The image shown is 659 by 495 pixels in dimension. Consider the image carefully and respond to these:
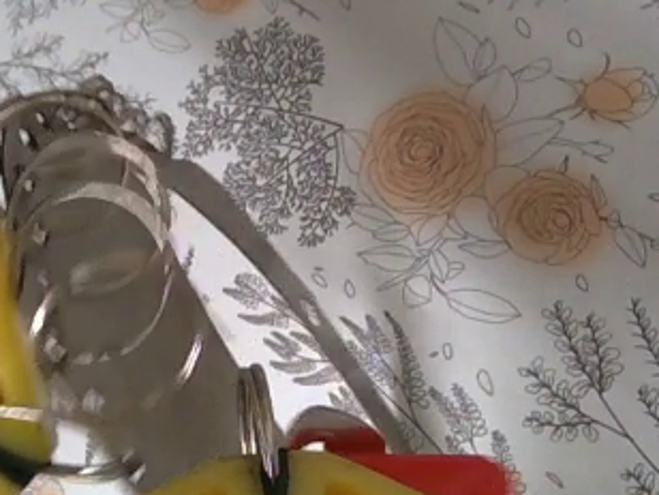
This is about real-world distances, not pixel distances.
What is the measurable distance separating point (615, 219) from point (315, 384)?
9.6 cm

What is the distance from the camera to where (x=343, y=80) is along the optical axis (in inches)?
10.65

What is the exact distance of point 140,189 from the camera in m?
0.286

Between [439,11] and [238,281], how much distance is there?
0.351 ft

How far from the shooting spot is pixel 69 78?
1.037ft

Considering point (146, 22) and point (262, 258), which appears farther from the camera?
point (146, 22)

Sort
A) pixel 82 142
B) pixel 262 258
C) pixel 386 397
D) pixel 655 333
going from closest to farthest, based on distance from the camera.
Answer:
pixel 655 333 < pixel 386 397 < pixel 262 258 < pixel 82 142

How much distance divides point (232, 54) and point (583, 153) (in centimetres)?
12.4

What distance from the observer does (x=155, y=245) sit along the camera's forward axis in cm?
27.9

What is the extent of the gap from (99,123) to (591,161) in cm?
17.0

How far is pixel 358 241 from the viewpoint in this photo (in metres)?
0.256

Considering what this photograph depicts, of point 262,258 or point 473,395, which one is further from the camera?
point 262,258

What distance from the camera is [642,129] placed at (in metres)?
0.233

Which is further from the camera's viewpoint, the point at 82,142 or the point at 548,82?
the point at 82,142

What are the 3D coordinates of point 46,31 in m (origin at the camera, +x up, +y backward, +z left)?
(0.088, -0.327, 0.116)

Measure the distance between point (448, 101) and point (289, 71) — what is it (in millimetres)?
57

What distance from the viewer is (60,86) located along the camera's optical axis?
1.036 feet

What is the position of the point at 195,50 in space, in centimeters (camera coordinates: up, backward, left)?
(7.1, -29.6, 4.9)

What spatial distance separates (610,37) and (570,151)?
0.036 metres

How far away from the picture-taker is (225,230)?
274mm

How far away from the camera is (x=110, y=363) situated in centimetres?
27.0

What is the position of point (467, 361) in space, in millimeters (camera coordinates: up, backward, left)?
(-31, -236, -37)

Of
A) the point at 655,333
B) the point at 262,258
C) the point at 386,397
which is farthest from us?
the point at 262,258
